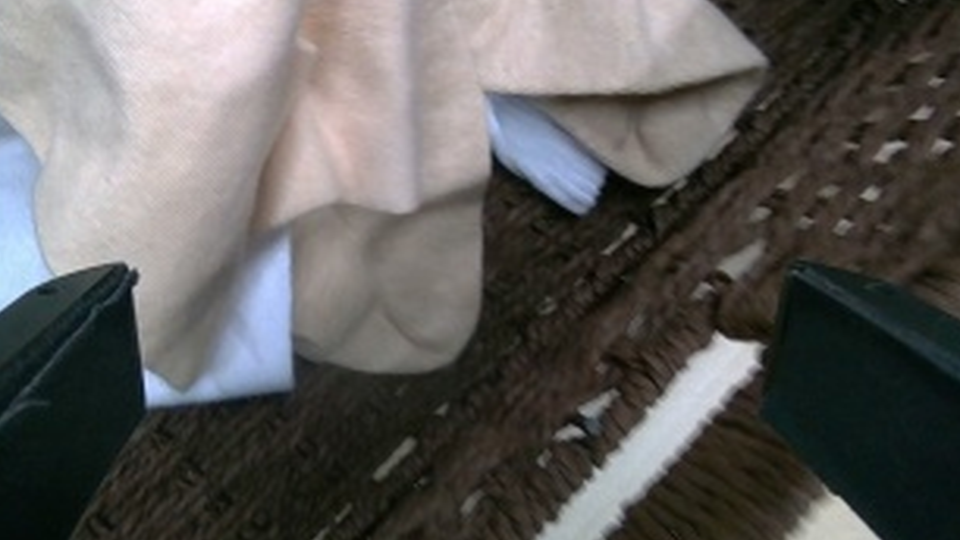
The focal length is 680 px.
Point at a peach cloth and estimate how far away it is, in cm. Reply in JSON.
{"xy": [255, 26], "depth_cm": 11.9}
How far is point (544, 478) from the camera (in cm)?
14.6
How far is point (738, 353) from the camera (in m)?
0.14
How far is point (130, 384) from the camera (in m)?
0.09
